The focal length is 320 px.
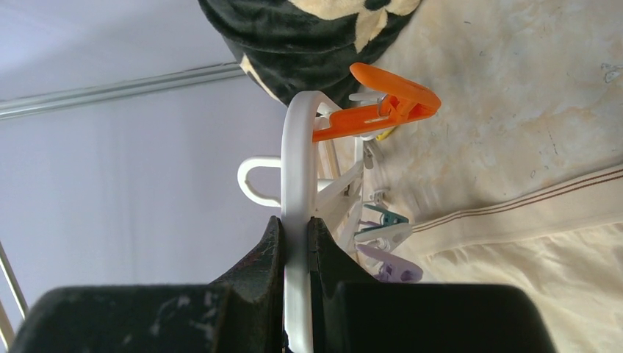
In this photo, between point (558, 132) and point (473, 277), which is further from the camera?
point (473, 277)

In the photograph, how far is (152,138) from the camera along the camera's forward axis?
79.7 cm

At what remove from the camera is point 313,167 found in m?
0.137

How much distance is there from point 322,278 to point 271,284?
1.3 cm

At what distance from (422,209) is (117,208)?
68.9 cm

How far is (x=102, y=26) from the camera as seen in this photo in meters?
0.626

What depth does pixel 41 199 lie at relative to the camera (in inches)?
28.15

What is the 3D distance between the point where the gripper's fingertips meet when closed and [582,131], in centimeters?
20.3

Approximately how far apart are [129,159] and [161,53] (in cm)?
26.8

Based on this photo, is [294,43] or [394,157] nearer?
[294,43]

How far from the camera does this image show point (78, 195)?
732 mm

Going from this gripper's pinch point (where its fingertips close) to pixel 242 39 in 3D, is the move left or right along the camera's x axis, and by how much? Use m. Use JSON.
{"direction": "left", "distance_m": 0.065}

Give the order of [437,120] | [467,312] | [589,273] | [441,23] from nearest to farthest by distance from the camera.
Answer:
[467,312]
[589,273]
[441,23]
[437,120]

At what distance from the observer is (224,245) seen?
30.56 inches

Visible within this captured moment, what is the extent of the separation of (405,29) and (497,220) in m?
0.220

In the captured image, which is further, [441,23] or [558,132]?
[441,23]

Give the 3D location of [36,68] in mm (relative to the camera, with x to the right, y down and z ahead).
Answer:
(-593, -238, 676)

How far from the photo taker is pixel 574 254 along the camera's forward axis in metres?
0.234

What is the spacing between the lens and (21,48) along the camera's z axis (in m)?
0.624

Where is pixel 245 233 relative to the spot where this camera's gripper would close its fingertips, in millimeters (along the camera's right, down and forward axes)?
(-163, 116, 644)

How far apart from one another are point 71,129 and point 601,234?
3.164 feet

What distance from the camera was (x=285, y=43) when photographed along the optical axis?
313 millimetres

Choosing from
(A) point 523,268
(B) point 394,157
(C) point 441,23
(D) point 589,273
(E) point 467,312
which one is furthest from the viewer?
(B) point 394,157

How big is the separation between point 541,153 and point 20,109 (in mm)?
998

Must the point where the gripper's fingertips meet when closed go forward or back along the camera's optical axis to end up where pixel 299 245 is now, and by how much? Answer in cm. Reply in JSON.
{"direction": "back", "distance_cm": 2.4}

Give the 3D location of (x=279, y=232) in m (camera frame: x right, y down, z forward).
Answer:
(-0.012, 0.020, 0.120)

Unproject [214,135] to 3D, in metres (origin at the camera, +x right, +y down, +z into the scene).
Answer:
(-0.254, -0.113, 0.834)
